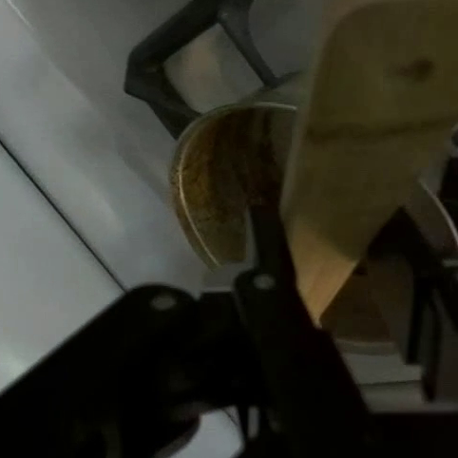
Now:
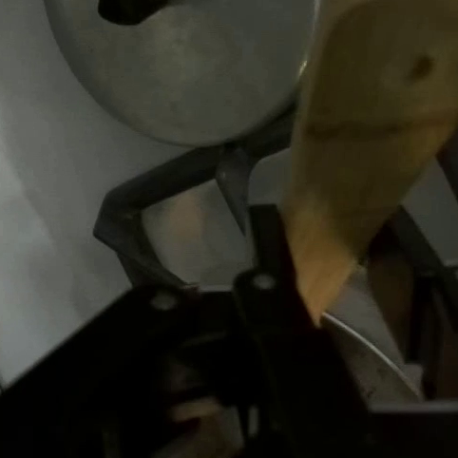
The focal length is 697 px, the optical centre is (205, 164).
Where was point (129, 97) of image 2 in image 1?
out of view
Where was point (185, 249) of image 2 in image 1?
[207, 89]
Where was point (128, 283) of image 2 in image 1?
[164, 128]
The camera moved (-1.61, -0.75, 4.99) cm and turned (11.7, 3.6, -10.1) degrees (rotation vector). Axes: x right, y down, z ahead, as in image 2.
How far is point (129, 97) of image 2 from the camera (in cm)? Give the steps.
Match in image 1: out of view, so can't triangulate
Depth ≈ 35.3 cm
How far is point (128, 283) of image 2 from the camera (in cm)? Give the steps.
Match in image 1: (164, 128)
Lens distortion: small
Corrected for the turn = (164, 128) rotated by (-11.7, -3.6, 10.1) degrees = (114, 260)
Disparity in y = 260 - 283 = -23 px
Pixels from centre = 260 - 164 = 96 px
Depth = (focal length * move down - pixels from centre * move ahead) / disparity = (697 * (-0.75) - 96 * 4.99) / (-23) = (-522.75 - 479.04) / (-23) = -1001.79 / (-23) = 43.6 cm
